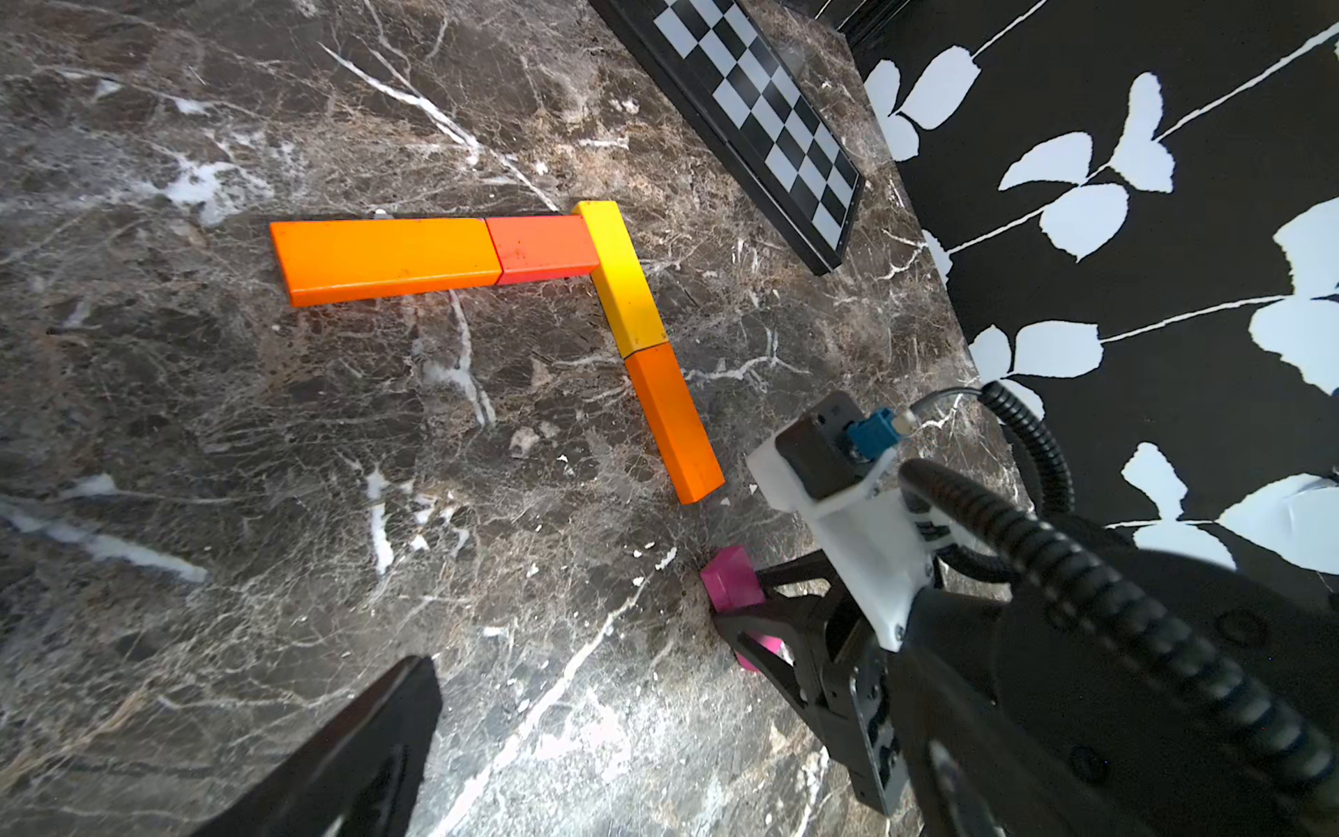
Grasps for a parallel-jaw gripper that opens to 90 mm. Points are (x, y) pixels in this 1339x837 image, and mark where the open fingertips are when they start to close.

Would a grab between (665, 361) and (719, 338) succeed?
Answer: No

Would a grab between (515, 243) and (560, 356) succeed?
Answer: No

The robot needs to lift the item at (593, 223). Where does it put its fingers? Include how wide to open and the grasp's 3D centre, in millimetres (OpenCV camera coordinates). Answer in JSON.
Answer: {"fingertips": [[532, 206], [560, 302]], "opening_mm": 56, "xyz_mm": [-64, -82, 271]}

